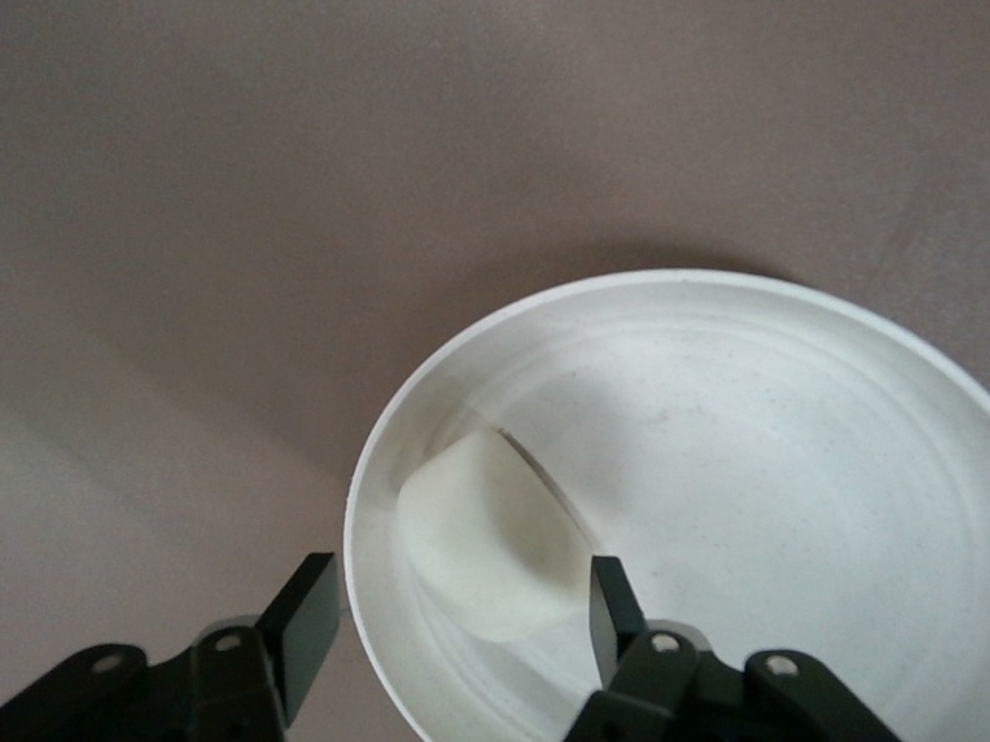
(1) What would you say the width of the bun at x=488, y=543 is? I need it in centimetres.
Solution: 6.5 centimetres
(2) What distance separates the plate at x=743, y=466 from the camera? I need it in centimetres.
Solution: 17.2 centimetres
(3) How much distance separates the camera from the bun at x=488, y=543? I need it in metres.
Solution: 0.183 metres
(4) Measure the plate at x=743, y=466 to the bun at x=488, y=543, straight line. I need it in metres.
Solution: 0.079 metres
